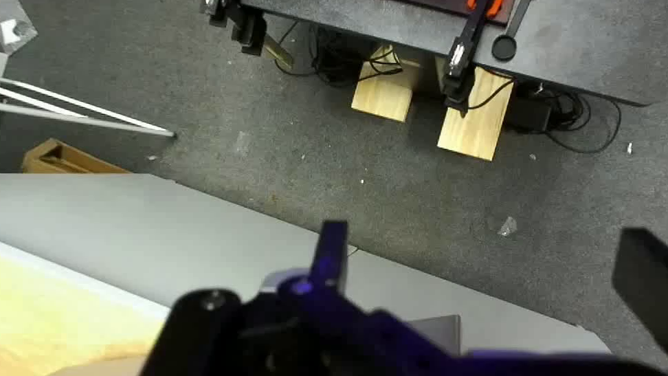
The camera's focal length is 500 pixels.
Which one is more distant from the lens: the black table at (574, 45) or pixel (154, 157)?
Pixel (154, 157)

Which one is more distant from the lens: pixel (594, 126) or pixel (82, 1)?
Pixel (82, 1)

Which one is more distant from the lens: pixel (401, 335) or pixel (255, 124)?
Pixel (255, 124)

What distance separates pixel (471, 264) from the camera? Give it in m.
1.17 m

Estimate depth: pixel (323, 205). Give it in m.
1.25 m

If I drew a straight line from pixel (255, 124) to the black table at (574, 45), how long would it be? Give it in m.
0.96 m

